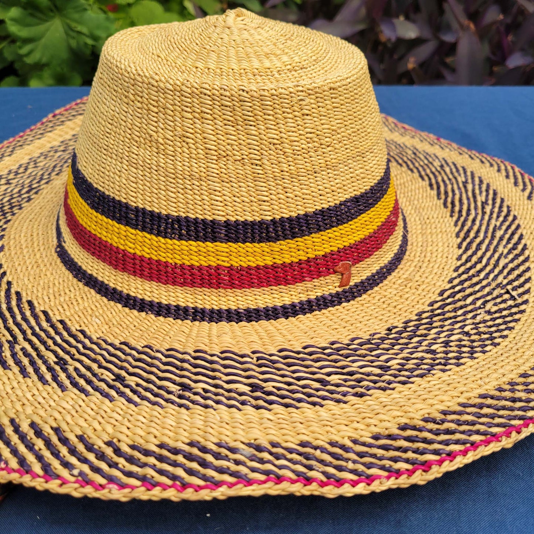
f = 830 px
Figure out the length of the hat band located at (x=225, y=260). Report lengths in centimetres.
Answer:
Around 18.9 cm long.
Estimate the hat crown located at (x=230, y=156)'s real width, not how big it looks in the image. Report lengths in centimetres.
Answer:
Approximately 16.6 cm.
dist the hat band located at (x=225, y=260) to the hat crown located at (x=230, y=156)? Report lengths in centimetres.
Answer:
Best guess: 5.7 cm.
